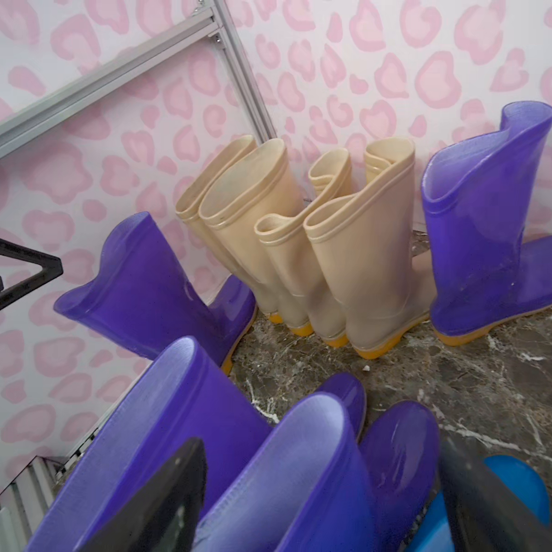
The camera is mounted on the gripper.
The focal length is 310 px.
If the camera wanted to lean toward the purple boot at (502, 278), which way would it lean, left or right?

Right

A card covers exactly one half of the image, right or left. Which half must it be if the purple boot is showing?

Left

